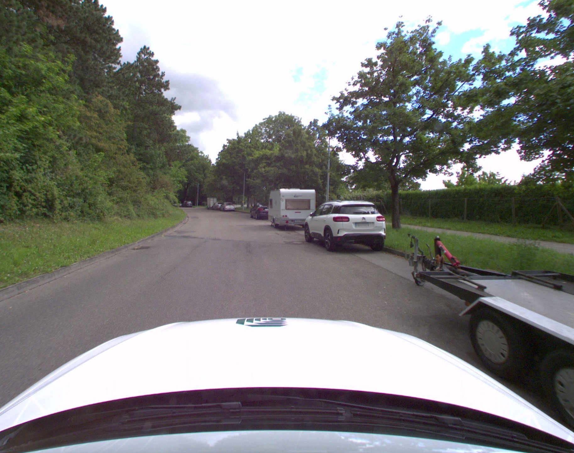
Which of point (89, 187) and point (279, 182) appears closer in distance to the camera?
point (89, 187)

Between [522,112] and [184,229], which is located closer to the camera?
[522,112]

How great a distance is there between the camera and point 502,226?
1783 cm

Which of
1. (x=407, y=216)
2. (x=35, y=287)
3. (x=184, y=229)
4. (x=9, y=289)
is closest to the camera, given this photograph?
(x=9, y=289)

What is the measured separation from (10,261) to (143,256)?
332 centimetres

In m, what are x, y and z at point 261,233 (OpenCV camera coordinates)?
(-1.45, 0.33, 16.40)

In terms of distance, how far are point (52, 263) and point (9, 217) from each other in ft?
10.4

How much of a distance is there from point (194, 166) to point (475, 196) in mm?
66521

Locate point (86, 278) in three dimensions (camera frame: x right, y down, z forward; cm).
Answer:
(-426, 109, 614)

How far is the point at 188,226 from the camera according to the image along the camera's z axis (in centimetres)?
2107

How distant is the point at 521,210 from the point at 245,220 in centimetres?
1899

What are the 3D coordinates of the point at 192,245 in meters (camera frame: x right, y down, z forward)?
(-3.61, 0.68, 11.30)

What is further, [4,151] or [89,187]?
[89,187]

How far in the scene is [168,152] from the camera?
24.5 meters

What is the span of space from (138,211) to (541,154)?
17.8 metres

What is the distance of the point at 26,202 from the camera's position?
8.12 m

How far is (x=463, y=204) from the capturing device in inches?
843

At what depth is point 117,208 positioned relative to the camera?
14.9 metres

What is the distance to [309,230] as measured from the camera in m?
12.7

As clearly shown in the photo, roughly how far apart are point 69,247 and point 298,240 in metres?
8.52

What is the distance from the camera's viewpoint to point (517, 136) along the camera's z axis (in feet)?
24.6

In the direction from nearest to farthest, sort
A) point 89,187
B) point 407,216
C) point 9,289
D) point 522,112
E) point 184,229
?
point 9,289 < point 522,112 < point 89,187 < point 184,229 < point 407,216

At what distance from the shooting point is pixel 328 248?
1035 cm
